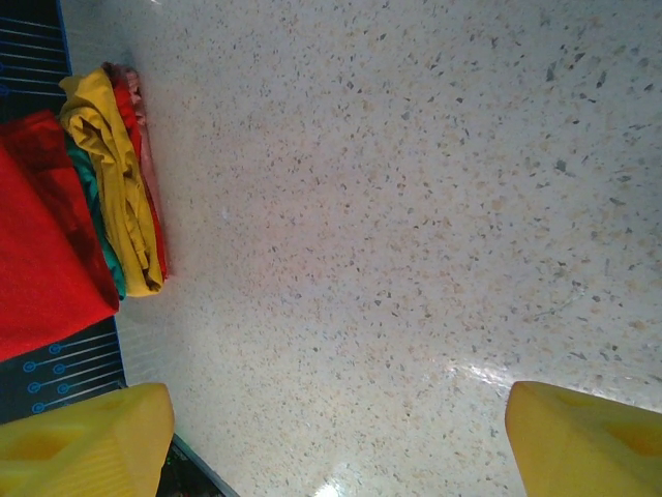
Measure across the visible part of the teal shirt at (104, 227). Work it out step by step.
Actual size ~ 15.6 cm
Edge pixels: (73, 140), (126, 289)
Apparent size = sqrt((126 - 73)**2 + (289 - 140)**2) = 158 px
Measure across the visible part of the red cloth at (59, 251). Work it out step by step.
Actual size ~ 20.2 cm
Edge pixels: (59, 126), (59, 339)
Apparent size = 339 - 126 = 213 px
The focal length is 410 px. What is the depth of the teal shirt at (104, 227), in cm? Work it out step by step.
Distance from the camera = focal length * actual size / apparent size = 410 * 15.6 / 158 = 40.5 cm
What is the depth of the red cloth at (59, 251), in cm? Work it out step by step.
Distance from the camera = focal length * actual size / apparent size = 410 * 20.2 / 213 = 38.9 cm
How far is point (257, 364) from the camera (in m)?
0.330
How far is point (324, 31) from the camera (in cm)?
21.3
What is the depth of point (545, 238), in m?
0.147
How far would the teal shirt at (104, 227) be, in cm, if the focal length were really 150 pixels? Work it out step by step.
Distance from the camera = focal length * actual size / apparent size = 150 * 15.6 / 158 = 14.8 cm
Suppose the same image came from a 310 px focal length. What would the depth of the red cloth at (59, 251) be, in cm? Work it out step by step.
Distance from the camera = focal length * actual size / apparent size = 310 * 20.2 / 213 = 29.4 cm
